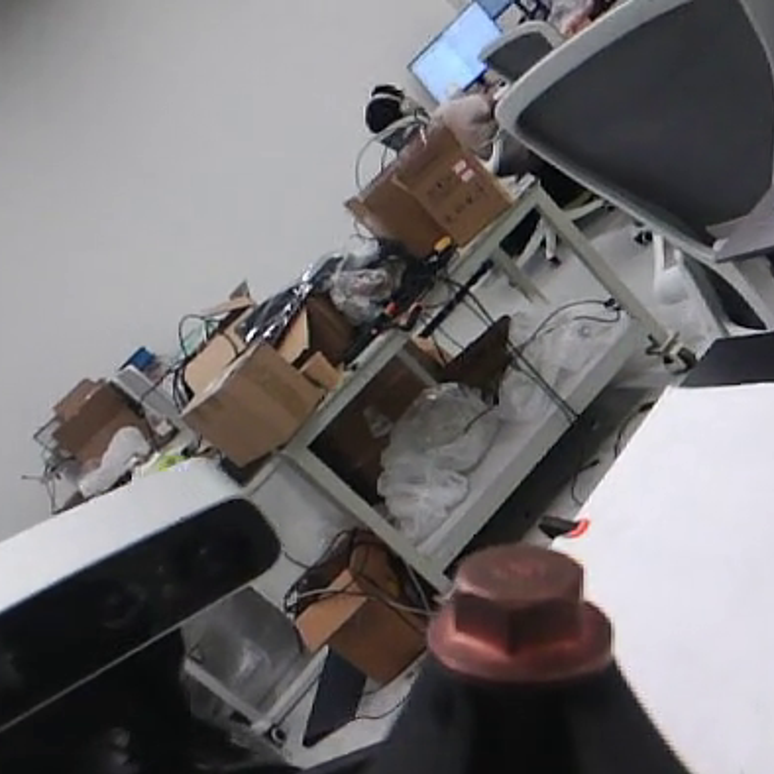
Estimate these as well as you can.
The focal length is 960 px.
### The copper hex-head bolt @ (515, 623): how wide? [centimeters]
1.7 cm wide.

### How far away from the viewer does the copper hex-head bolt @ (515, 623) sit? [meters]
Close to 0.094 m.

